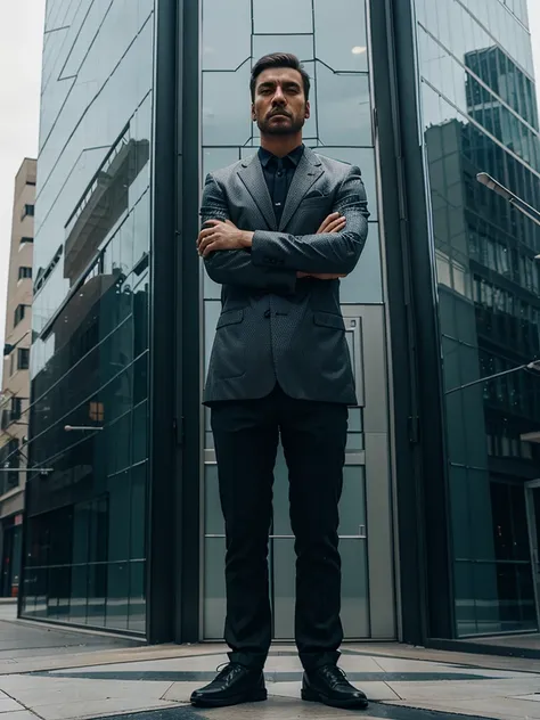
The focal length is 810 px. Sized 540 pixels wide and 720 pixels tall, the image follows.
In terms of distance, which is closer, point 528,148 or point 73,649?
point 73,649

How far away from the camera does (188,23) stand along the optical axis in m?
13.6

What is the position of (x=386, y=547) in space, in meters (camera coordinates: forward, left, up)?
(11.83, -1.70, -2.73)

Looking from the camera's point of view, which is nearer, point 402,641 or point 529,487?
point 402,641

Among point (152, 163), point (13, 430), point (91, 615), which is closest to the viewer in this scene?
point (152, 163)

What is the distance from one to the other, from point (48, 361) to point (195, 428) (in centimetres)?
1103

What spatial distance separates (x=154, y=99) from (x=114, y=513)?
7030 mm

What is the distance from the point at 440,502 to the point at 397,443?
3.48ft

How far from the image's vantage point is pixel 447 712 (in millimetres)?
2619

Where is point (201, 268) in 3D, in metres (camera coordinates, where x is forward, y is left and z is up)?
(12.51, 1.06, 1.41)

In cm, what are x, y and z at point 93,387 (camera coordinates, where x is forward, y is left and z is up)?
(1661, 360, -57)

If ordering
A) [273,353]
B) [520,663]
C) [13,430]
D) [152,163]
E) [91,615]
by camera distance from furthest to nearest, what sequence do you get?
1. [13,430]
2. [91,615]
3. [152,163]
4. [520,663]
5. [273,353]

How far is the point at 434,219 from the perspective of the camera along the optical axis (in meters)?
12.4

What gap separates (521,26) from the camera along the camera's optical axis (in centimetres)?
1689

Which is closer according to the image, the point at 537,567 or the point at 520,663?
the point at 520,663

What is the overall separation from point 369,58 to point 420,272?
12.8ft

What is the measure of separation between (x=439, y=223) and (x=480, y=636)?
6126mm

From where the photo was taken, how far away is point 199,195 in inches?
498

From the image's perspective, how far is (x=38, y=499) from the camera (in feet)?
71.9

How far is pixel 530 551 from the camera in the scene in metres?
13.7

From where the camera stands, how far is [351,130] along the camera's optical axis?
43.7ft

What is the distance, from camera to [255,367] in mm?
3080

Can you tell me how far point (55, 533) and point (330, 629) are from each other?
17682 millimetres
